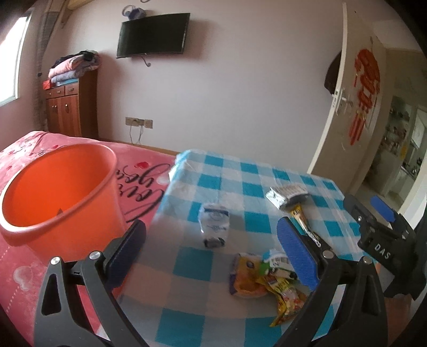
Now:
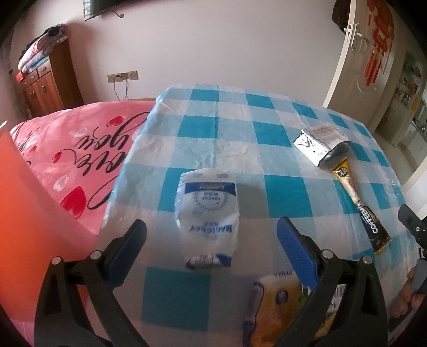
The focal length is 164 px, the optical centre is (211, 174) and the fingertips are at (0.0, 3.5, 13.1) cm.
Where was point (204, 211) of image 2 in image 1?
[213, 220]
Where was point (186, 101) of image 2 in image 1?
[202, 164]
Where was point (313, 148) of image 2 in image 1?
[276, 198]
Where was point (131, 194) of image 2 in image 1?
[172, 211]
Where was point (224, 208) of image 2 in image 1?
[223, 220]
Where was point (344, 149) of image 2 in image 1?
[301, 199]
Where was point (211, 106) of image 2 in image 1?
[217, 170]
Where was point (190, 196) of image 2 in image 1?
[207, 213]
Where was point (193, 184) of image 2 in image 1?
[208, 209]
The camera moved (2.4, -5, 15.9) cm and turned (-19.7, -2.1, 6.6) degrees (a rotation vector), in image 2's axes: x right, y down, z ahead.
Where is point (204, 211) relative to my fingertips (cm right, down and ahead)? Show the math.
Same point in image 1: (213, 220)
Lens distortion: small
Corrected for the turn = (213, 220) rotated by (19.7, 2.1, -6.6) degrees = (221, 162)
Parallax in y = 162 - 211 = -49 px
Pixels from centre = 162 - 174 = -12 px
Depth = (focal length * move down - pixels from centre * move ahead) / parallax = (164 * (-5) - (-12) * 15.9) / (-49) = (-820 - (-190.8)) / (-49) = -629.2 / (-49) = 12.8 cm
Right of the camera = (x - centre x) * depth / focal length = (204 - 211) * 12.8 / 164 = -0.5 cm
Down from the camera = (y - centre y) * depth / focal length = (211 - 174) * 12.8 / 164 = 2.9 cm
From the fingertips = (right, down, depth) - fingertips = (-0.5, 2.9, 12.8) - (0.0, 3.5, 13.1) = (-0.5, -0.6, -0.3) cm
Would the fingertips close on that exact spot? yes
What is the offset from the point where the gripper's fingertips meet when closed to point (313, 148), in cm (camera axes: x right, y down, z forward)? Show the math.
Same point in image 1: (276, 198)
Lens distortion: too large to triangulate
Depth by eye ≈ 19.7 cm
Right of the camera ≈ 14.4 cm
Down from the camera ≈ -3.7 cm
From the fingertips = (right, down, depth) - fingertips = (14.4, -3.7, 19.7) - (0.0, 3.5, 13.1) = (14.4, -7.2, 6.6) cm
Would the fingertips close on that exact spot? no
